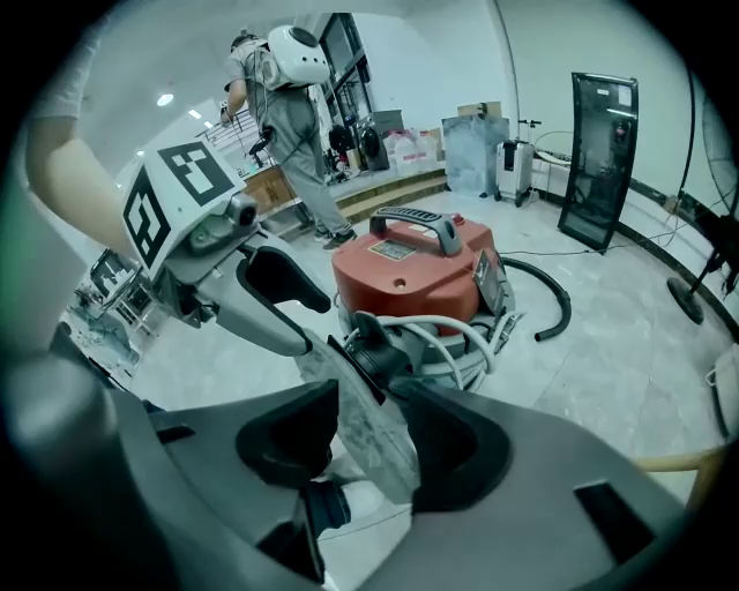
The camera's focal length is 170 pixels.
1. Locate the black inlet with one point.
(375, 353)
2. What's the distance to pixel (394, 315) from the camera position? [centimetres]
18.6 cm
3. What depth does the camera see pixel (393, 163) at? [centimetres]
212.5 cm
